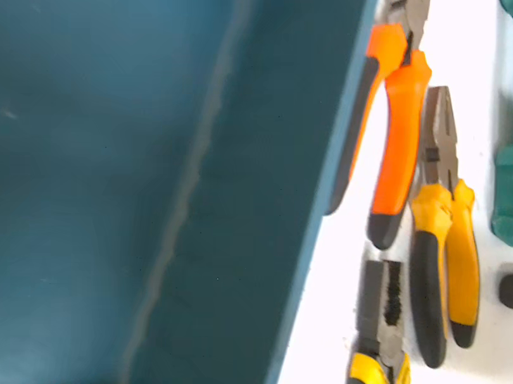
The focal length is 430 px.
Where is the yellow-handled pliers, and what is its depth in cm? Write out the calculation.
Location: (446, 285)
Edges: (444, 86), (444, 355)
Apparent span = 355 − 86 = 269 px
Physical span ≈ 15.6 cm
Depth = focal length × physical span ÷ apparent span = 430 × 15.6 ÷ 269 = 24.9 cm
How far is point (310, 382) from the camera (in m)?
0.22
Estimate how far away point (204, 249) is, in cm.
15.6
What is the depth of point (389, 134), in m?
0.25
